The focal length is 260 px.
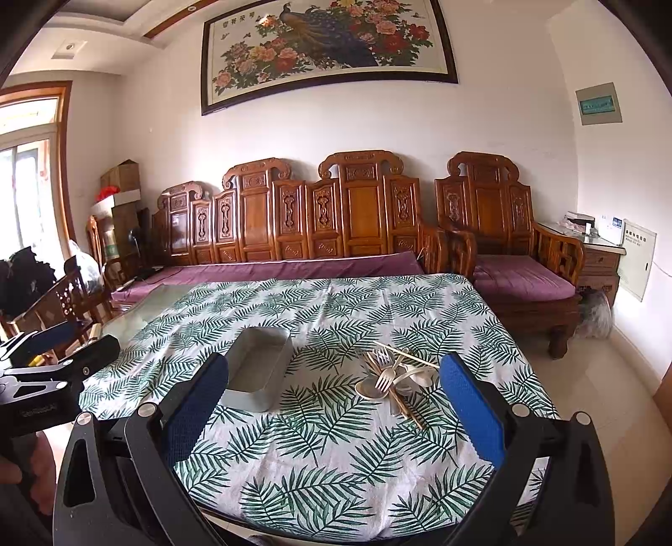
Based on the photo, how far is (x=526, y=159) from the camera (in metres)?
1.248

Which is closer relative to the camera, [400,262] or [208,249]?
[400,262]

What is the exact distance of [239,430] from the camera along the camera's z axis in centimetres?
36.9

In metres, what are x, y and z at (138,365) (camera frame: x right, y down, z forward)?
(-0.524, 0.218, 0.521)

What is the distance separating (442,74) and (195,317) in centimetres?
188.0

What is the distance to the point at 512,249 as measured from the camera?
1.359 metres

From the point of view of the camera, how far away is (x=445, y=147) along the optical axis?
1353 millimetres

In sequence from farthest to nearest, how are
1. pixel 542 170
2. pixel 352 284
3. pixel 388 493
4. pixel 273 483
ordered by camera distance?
pixel 542 170
pixel 352 284
pixel 273 483
pixel 388 493

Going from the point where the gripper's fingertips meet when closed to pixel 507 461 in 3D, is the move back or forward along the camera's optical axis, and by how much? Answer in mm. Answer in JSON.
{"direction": "back", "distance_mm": 83}

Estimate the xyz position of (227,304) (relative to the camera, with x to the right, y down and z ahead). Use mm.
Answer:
(-364, 71, 830)

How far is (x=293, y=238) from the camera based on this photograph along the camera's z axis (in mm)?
1608

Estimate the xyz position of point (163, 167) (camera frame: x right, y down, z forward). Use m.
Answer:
(-1.433, -0.973, 1.656)

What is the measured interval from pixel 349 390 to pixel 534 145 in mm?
1923

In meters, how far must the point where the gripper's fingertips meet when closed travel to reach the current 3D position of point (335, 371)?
0.401

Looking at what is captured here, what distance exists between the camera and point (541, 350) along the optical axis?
1.070 meters

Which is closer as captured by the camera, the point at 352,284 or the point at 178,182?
the point at 352,284

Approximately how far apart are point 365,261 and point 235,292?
0.764 metres

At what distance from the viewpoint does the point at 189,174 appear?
165.7 centimetres

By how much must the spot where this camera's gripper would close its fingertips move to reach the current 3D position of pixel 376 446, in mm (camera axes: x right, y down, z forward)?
(63, 210, 205)

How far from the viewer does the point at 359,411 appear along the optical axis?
15.88 inches

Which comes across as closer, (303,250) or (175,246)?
(303,250)

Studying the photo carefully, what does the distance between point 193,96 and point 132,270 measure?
1450 mm

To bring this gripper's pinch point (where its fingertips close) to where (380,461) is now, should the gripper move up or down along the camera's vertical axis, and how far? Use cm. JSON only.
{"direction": "down", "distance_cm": 22.1}

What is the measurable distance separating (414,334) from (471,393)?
53.6 cm

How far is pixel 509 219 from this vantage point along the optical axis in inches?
52.69

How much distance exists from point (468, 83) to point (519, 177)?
720 mm

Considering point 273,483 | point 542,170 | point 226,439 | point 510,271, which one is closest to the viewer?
point 273,483
